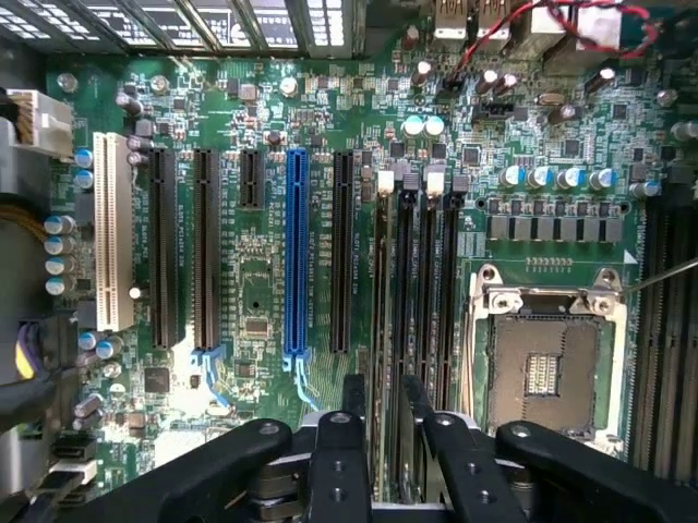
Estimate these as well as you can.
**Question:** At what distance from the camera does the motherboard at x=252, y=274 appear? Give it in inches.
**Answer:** Along the camera's viewing axis, the motherboard at x=252, y=274 is 7.8 inches out.

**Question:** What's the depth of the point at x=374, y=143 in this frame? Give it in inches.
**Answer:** The distance between the lens and the point at x=374, y=143 is 7.6 inches.

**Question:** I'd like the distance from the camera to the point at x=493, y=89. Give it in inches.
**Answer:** The distance between the lens and the point at x=493, y=89 is 7.4 inches.

